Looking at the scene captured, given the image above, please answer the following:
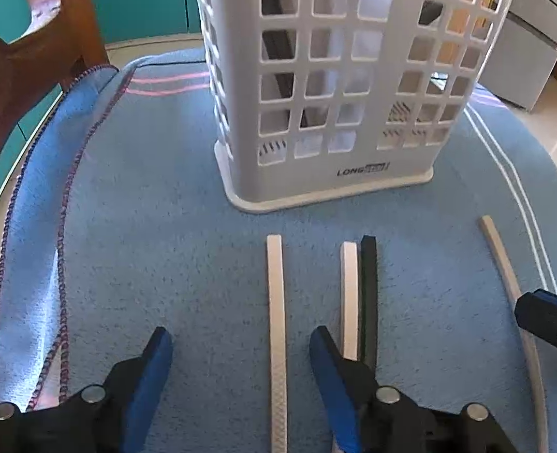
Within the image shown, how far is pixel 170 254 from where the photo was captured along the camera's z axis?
141 mm

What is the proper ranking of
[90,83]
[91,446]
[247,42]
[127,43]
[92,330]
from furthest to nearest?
[127,43], [90,83], [92,330], [247,42], [91,446]

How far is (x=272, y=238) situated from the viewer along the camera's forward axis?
0.152 metres

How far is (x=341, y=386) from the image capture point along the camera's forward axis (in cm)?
8.4

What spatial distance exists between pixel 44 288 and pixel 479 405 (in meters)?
0.176

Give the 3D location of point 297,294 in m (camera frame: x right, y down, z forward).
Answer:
(0.009, 0.030, 0.139)

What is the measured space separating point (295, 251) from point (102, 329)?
0.095m

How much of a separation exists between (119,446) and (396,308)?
0.125m

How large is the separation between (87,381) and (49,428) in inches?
2.05

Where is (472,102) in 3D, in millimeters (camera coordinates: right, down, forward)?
(187, -119, 245)

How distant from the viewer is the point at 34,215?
0.131 meters

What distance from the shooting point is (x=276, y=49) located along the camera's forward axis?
0.328 feet

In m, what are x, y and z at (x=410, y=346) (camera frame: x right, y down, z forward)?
(0.061, 0.052, 0.127)

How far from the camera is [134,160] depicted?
166 millimetres

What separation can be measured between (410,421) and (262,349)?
0.071 metres

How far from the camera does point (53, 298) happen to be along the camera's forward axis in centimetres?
11.6

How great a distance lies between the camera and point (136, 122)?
7.19 inches

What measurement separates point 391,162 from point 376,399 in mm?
127

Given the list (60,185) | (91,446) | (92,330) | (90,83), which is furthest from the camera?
(90,83)

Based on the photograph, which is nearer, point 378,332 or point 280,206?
point 378,332

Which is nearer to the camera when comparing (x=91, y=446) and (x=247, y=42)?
(x=91, y=446)

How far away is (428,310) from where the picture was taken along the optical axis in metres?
0.138

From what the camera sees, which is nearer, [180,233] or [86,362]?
[86,362]
